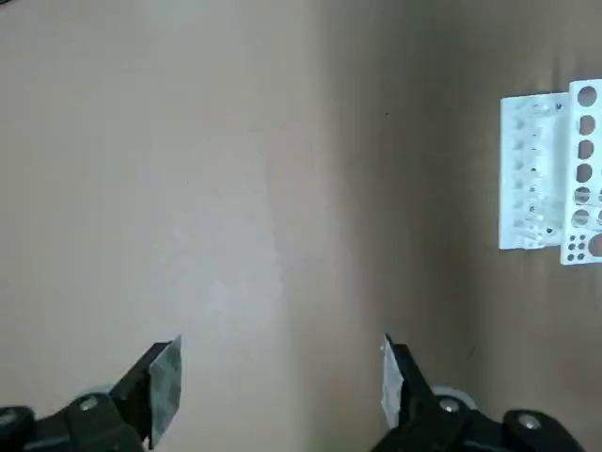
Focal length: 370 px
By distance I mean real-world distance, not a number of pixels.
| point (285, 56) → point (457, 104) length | 9.9 inches |
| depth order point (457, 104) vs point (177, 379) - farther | Point (457, 104) |
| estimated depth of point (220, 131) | 20.4 inches |
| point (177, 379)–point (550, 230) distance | 22.4 inches |
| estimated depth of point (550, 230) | 21.0 inches |
